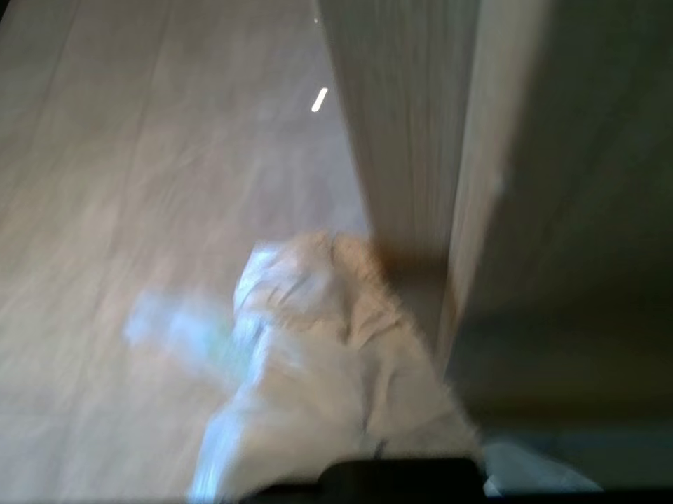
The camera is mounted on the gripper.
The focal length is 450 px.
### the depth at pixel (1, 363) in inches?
40.3 inches

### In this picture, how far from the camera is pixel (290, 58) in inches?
42.7 inches

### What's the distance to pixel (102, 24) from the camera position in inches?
47.0 inches

